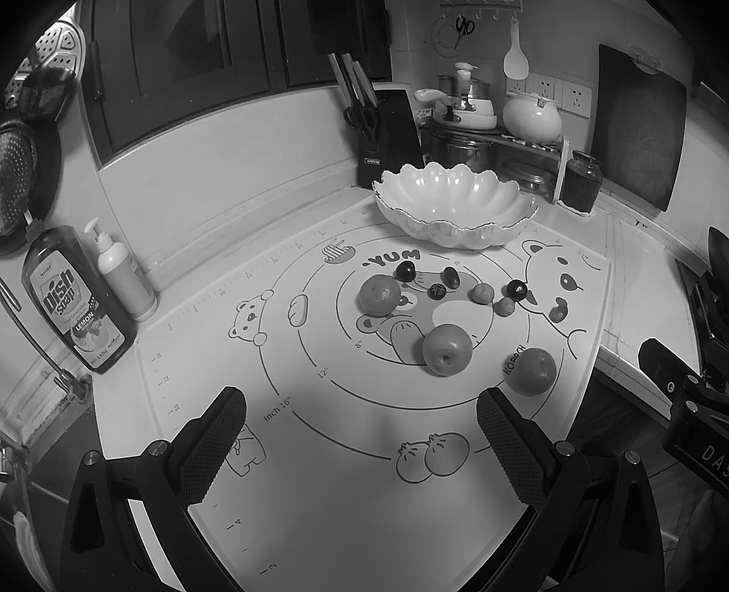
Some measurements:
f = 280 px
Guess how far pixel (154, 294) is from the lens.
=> roughly 37.5 centimetres
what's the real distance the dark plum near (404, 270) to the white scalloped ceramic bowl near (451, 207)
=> roughly 23.8 centimetres
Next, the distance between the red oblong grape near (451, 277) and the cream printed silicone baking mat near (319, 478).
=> roughly 27.8 centimetres
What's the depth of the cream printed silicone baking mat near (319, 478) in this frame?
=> roughly 20.5 centimetres
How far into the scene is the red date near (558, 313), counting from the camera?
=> roughly 28.7 centimetres
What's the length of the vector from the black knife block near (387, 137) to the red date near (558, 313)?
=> roughly 45.8 centimetres
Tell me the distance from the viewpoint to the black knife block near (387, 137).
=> roughly 49.8 centimetres
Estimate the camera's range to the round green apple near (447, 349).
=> roughly 24.2 centimetres
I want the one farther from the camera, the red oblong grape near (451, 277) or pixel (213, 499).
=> the red oblong grape near (451, 277)
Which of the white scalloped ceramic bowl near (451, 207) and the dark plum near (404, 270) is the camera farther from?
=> the white scalloped ceramic bowl
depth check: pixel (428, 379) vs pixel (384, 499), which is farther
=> pixel (428, 379)
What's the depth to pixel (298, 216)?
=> roughly 53.8 centimetres
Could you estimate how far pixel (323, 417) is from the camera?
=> roughly 24.7 centimetres
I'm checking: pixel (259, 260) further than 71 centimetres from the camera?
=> no
